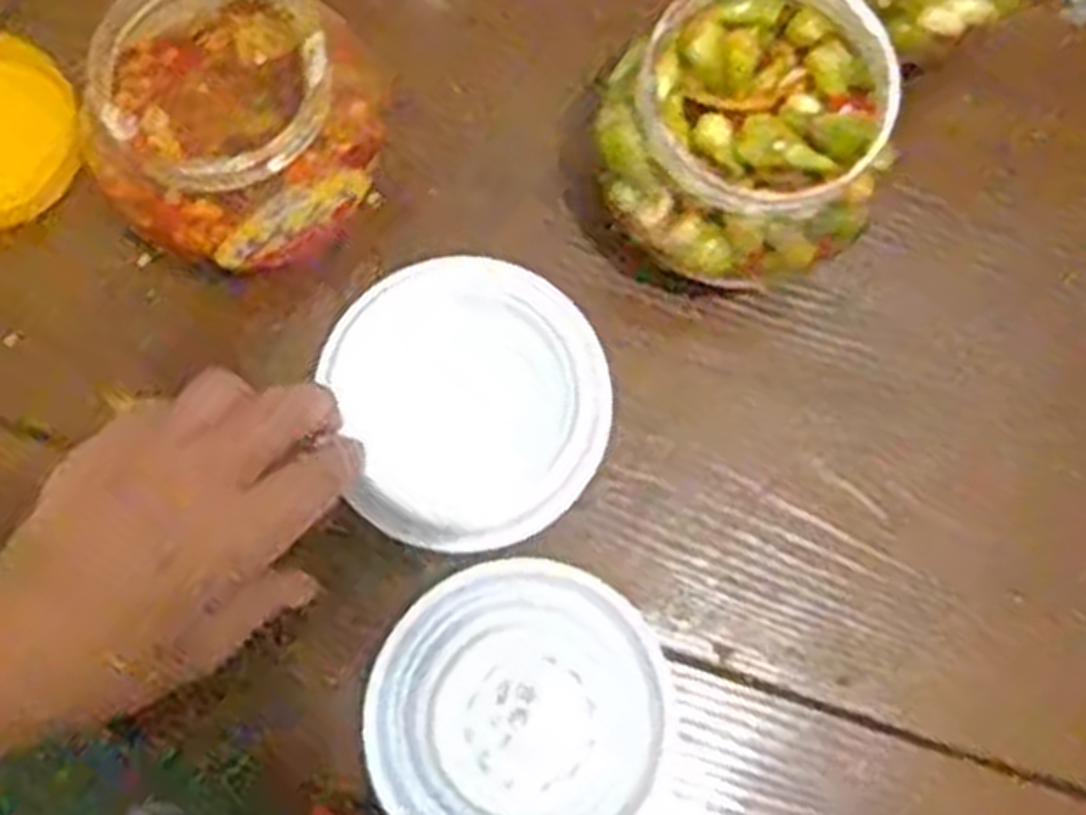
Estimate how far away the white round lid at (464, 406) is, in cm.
50.4
